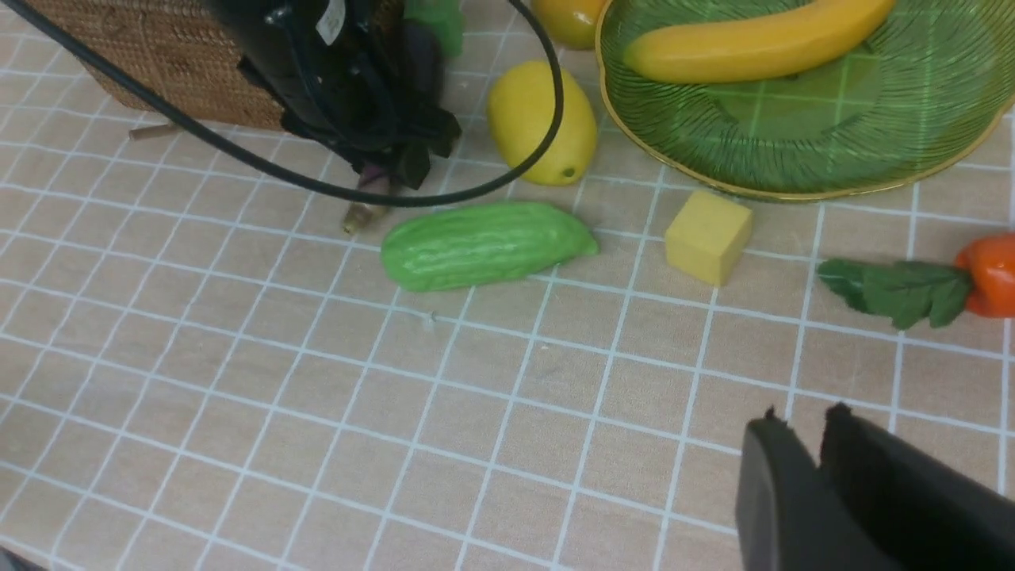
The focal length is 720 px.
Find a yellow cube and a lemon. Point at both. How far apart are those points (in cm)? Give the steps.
Yellow cube: pixel (710, 228), depth: about 39.3 cm
Lemon: pixel (519, 101), depth: about 43.8 cm
Difference across the image: about 13.2 cm
Depth difference = 43.8 - 39.3 = 4.5 cm
Straight-line distance = sqrt(difference across the image^2 + depth difference^2) = sqrt(13.2^2 + 4.5^2) = 13.9 cm
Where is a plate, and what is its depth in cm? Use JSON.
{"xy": [844, 129], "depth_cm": 44.5}
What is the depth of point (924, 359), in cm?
37.1
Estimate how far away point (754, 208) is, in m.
0.43
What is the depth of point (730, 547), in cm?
35.0
